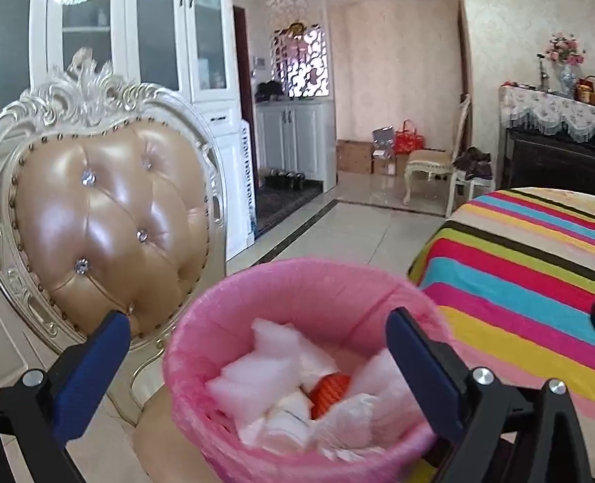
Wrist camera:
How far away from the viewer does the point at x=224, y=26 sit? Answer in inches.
58.4 in
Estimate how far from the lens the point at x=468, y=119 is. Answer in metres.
2.421 m
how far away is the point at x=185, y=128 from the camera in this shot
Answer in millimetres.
609 mm
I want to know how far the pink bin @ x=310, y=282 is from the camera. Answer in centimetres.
34.2 cm
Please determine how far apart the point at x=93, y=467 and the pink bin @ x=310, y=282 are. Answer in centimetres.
99.3 cm
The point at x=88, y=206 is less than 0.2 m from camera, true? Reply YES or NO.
NO
